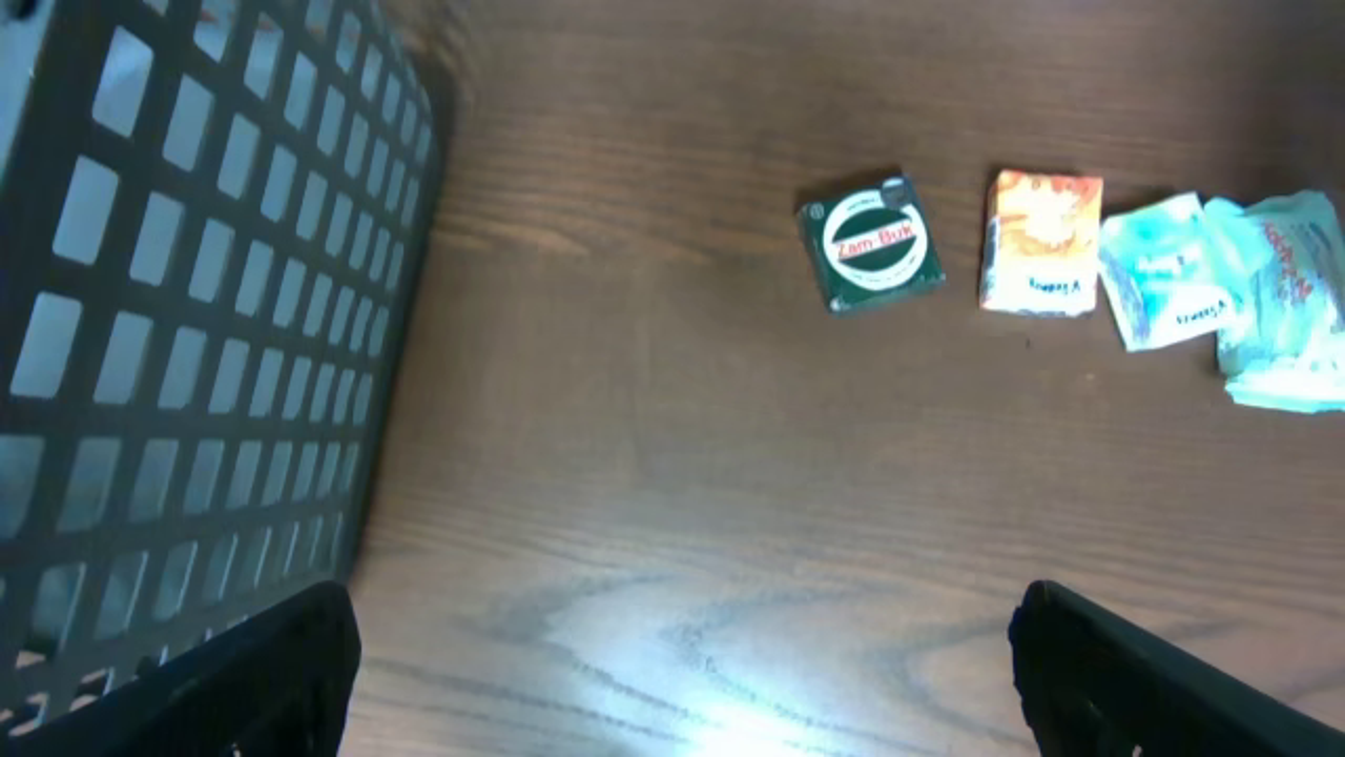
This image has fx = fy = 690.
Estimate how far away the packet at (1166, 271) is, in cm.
36.6
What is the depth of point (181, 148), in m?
0.196
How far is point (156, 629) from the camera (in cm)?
22.2
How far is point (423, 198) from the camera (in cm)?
38.5
